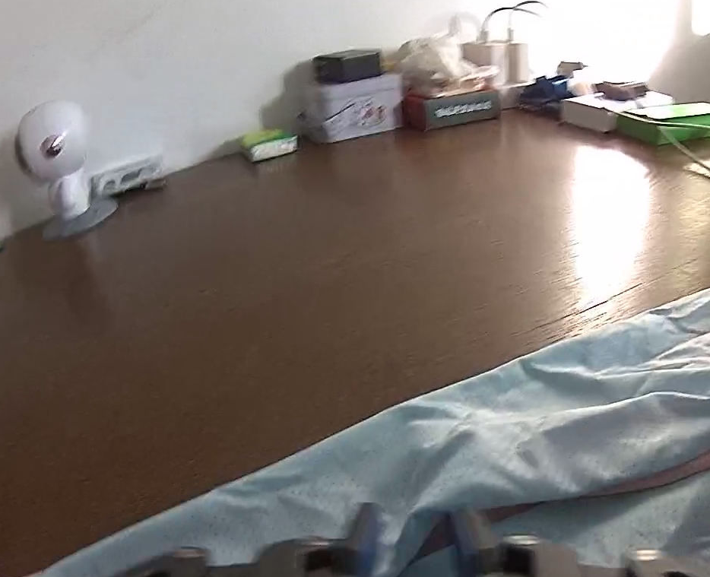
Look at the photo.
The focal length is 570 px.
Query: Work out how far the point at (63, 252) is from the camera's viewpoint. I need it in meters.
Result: Roughly 0.480 meters from the viewpoint.
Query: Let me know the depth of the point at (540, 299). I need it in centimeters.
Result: Somewhere near 30.0 centimeters.
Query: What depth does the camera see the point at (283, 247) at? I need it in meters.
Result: Maybe 0.399 meters.
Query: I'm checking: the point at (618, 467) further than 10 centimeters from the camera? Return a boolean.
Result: True
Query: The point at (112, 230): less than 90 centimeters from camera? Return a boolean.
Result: True
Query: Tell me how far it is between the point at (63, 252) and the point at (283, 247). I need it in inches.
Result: Close to 9.3 inches.
